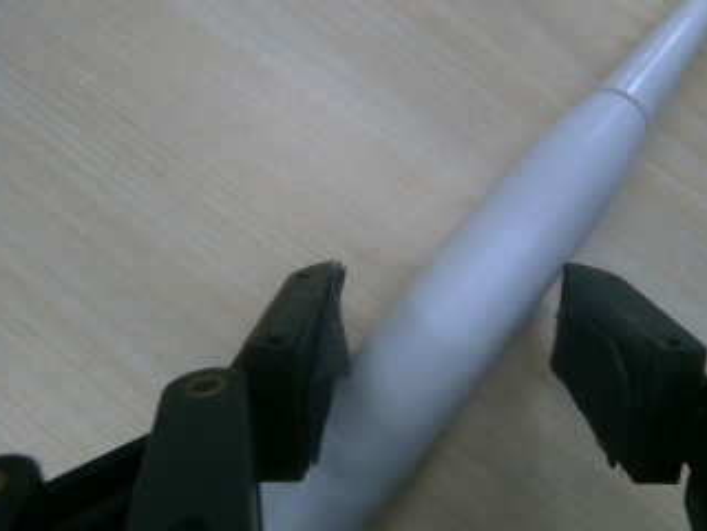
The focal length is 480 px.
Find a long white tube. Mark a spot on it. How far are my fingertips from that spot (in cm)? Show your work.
Where the fingertips would meet: at (443, 293), depth ≈ 11.2 cm
Long white tube: at (454, 321), depth ≈ 10.7 cm
Ahead = object depth - fingertip depth = 10.7 - 11.2 = -0.5 cm
Right of the fingertips ≈ 0.2 cm
Down from the fingertips ≈ 0.6 cm
Distance = √(ahead² + right² + down²) = √((-0.5)² + 0.2² + 0.6²) = 0.8 cm
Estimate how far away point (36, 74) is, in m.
0.13
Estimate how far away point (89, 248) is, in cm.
12.5
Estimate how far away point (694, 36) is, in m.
0.13
